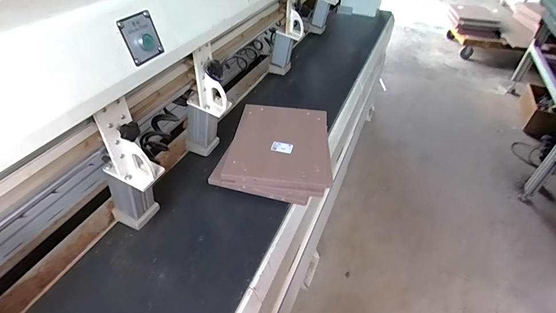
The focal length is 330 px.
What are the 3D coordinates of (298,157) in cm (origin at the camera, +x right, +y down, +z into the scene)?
(5.9, 0.2, 94.2)

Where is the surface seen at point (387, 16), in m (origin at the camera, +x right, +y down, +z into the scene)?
(0.821, -1.044, 2.441)

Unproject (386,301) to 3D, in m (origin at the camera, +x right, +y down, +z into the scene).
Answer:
(0.525, 0.702, 1.577)

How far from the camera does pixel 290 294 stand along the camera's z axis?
1.51 metres

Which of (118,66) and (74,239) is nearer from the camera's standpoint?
(118,66)

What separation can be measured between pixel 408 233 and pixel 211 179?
54.63 inches

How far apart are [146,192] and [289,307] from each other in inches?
39.45

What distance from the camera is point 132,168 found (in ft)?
2.06

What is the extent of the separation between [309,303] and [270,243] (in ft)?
2.74

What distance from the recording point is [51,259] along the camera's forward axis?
103.5cm

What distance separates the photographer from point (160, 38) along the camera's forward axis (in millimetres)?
590

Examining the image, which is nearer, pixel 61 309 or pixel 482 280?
pixel 61 309

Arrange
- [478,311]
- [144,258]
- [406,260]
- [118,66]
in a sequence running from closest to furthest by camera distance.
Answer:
[118,66], [144,258], [478,311], [406,260]

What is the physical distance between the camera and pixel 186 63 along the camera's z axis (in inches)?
30.65

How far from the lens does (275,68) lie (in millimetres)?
1365

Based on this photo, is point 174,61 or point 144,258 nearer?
point 174,61

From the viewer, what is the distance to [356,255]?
1772mm

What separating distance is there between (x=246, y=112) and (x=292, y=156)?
27.2 centimetres

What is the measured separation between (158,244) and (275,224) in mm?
293

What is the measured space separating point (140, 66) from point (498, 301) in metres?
1.90

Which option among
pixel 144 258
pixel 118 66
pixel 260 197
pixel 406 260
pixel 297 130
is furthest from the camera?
pixel 406 260

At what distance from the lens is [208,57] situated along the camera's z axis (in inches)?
30.85

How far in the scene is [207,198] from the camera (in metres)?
0.89
